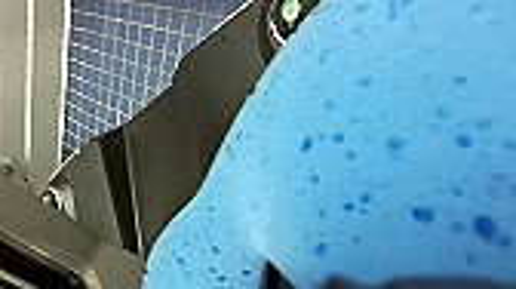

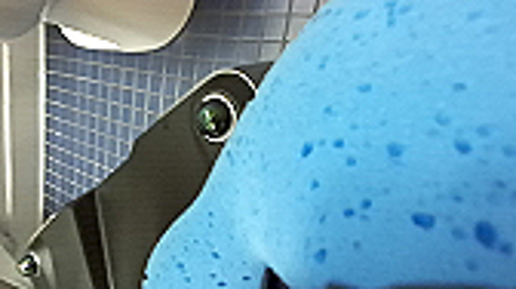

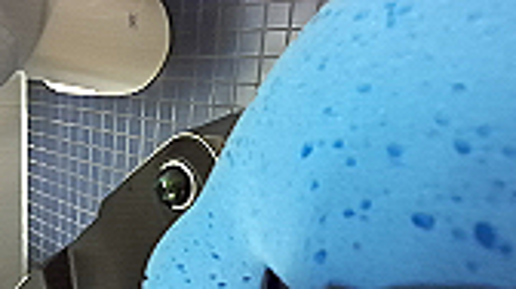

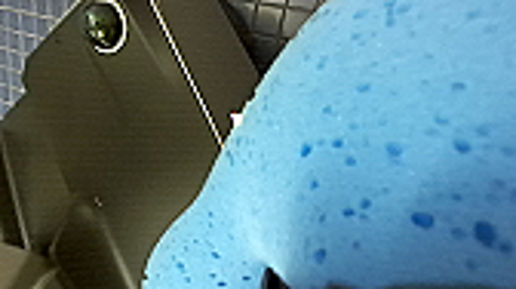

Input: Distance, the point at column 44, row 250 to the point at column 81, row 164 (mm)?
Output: 212
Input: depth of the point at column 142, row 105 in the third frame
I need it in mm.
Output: 664
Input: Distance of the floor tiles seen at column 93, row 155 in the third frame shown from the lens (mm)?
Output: 758
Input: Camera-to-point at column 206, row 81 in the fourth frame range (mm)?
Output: 247
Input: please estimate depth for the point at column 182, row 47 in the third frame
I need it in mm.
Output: 600
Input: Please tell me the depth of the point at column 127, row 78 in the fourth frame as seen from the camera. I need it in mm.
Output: 268
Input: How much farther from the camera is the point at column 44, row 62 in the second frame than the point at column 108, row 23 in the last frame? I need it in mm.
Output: 641
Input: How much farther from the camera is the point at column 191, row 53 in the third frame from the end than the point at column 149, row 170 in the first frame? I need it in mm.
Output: 223
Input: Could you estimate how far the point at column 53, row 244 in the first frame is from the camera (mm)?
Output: 203
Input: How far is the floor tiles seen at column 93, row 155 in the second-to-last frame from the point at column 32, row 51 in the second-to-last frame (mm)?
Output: 355
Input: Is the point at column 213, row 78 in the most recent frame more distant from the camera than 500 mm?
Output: no
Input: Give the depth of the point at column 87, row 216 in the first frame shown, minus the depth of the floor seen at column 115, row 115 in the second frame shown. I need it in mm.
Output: -326
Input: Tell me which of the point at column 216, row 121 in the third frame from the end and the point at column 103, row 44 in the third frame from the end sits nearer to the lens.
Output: point at column 216, row 121 in the third frame from the end
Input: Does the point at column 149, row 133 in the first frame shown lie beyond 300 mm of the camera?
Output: yes
